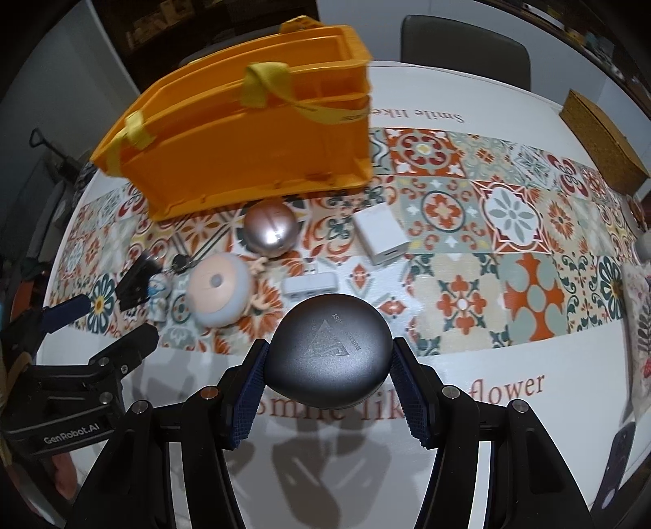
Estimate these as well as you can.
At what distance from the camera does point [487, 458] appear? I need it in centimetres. 14.7 centimetres.
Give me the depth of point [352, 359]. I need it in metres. Estimated at 0.097 metres.
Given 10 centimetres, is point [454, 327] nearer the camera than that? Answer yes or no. no
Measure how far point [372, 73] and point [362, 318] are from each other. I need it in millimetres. Around 517 millimetres, point to point.
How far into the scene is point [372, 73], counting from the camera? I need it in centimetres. I'd say 37.6 centimetres.
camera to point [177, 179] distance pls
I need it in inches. It's roughly 8.8 inches from the lens.
